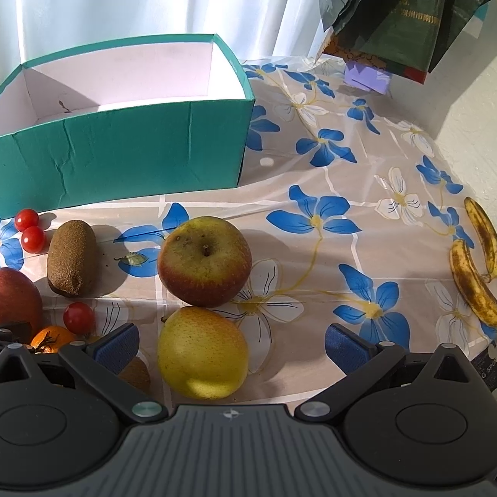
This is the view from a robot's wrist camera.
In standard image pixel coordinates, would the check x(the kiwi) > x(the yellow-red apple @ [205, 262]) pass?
no
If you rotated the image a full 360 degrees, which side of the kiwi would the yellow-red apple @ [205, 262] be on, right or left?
right
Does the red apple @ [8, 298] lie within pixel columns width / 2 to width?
no
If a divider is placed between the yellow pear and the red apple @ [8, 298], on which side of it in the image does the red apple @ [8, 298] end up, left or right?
left
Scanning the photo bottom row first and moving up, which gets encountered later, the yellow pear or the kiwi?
the kiwi
